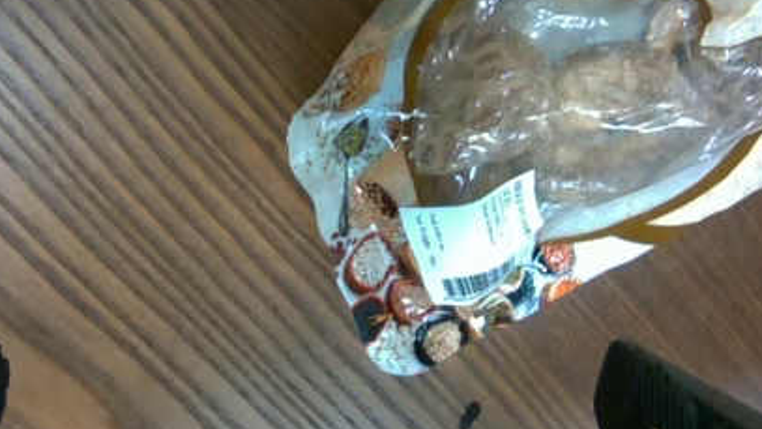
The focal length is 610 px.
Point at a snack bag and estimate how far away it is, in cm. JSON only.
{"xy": [613, 64], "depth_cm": 15.4}
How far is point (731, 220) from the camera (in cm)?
20.9
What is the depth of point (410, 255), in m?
0.182
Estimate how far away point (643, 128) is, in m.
0.157
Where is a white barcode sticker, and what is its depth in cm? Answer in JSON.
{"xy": [474, 236], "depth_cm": 17.0}
